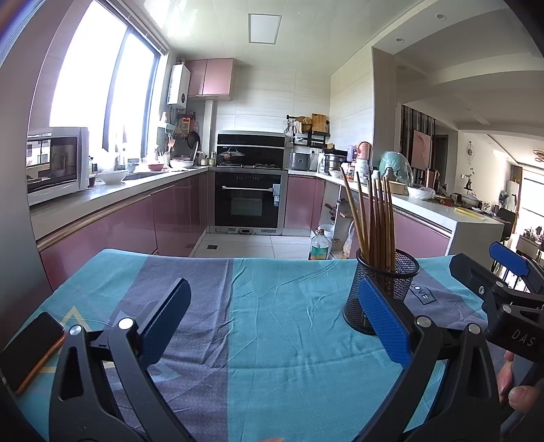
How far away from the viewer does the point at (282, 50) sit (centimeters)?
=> Its depth is about 184.7 centimeters.
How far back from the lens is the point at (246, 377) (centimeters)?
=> Looks like 15.9 centimeters.
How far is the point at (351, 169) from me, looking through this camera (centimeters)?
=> Depth: 181.7 centimeters.
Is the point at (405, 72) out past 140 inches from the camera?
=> Nope
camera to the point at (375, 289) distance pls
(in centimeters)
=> Estimated at 9.6 centimeters.
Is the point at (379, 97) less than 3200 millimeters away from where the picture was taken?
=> Yep
